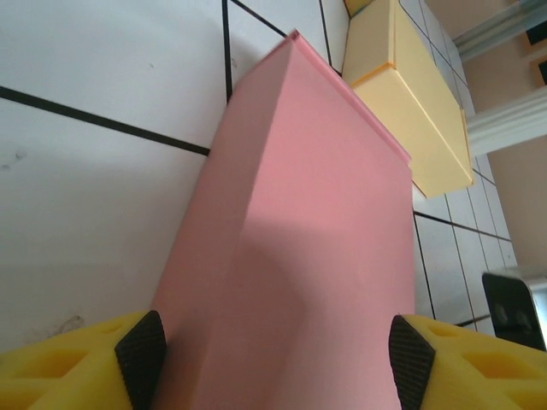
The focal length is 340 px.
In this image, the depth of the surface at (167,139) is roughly 13.5 cm.
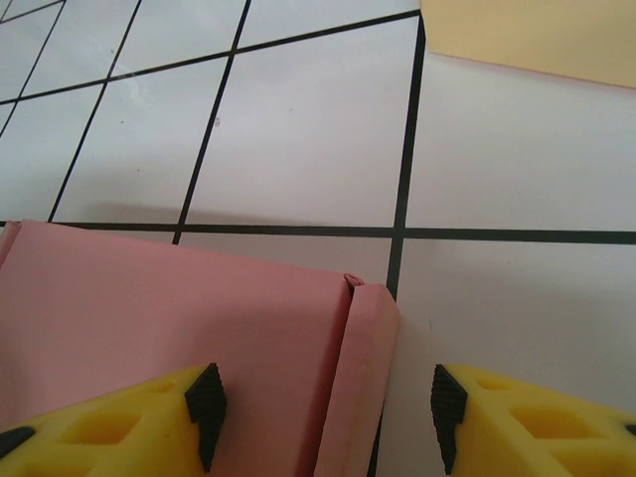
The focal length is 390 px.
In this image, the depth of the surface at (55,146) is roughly 24.7 cm.
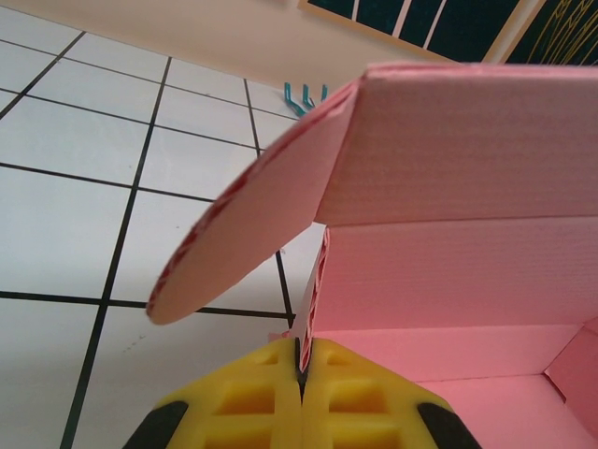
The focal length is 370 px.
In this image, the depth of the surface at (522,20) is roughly 57.0 cm.
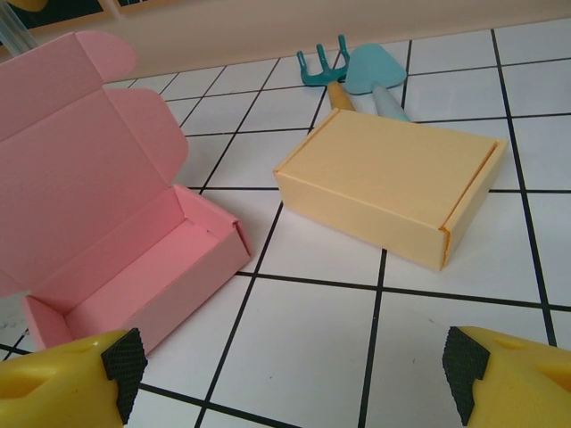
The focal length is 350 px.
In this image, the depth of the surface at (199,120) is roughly 49.5 cm.
